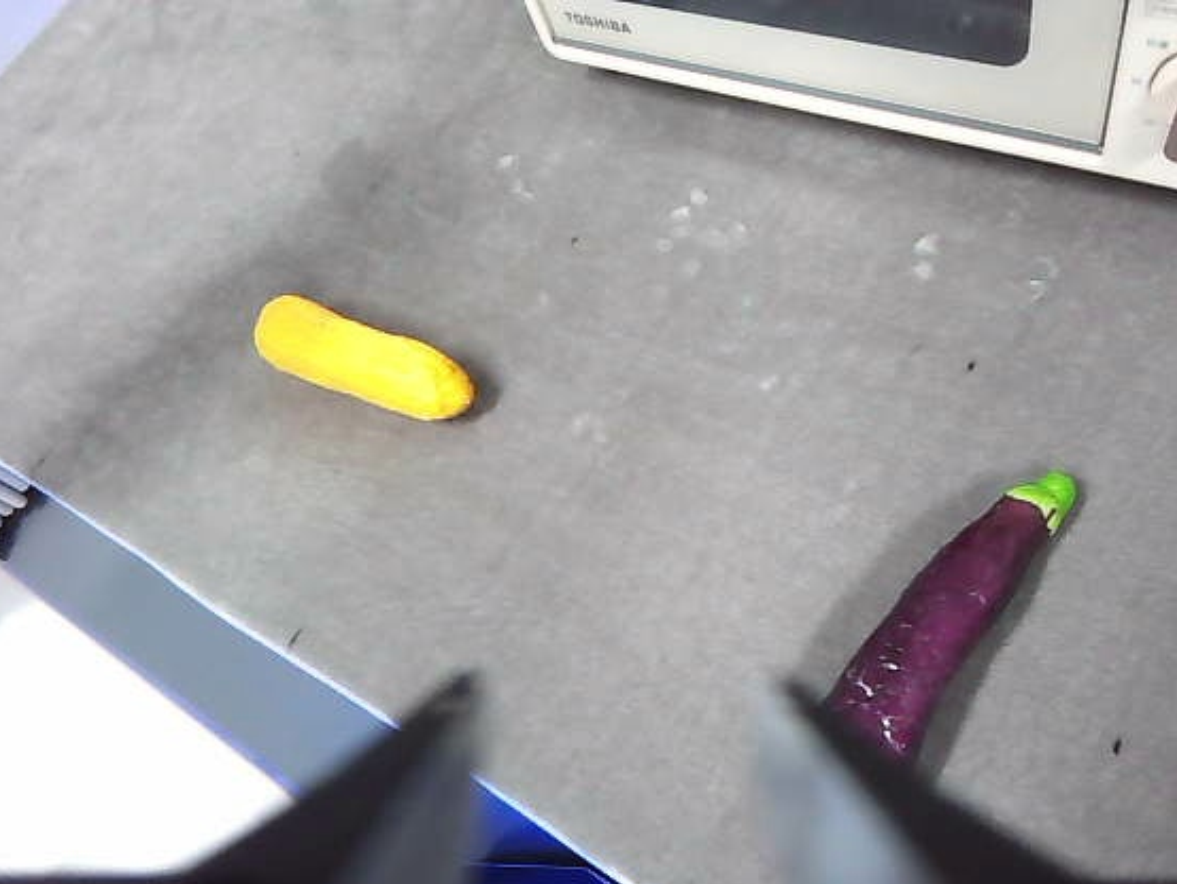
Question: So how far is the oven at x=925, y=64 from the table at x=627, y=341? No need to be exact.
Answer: 18 cm

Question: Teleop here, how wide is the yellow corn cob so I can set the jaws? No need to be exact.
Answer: 4 cm

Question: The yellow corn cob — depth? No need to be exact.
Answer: 47 cm

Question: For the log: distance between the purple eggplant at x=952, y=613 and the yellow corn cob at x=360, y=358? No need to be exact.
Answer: 30 cm

